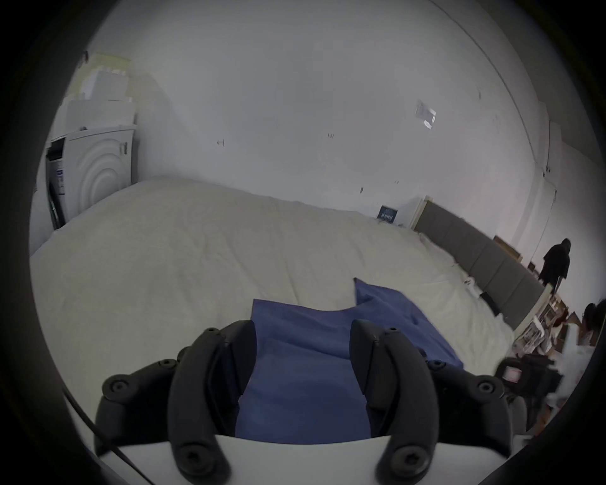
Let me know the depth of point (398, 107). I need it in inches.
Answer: Maybe 35.8 inches.
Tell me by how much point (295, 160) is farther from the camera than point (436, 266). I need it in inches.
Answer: The gap is 9.0 inches.
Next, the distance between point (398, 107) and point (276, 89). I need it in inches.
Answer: Just about 32.8 inches.
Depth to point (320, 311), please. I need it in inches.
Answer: 14.7 inches.
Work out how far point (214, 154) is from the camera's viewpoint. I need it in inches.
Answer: Maybe 36.0 inches.
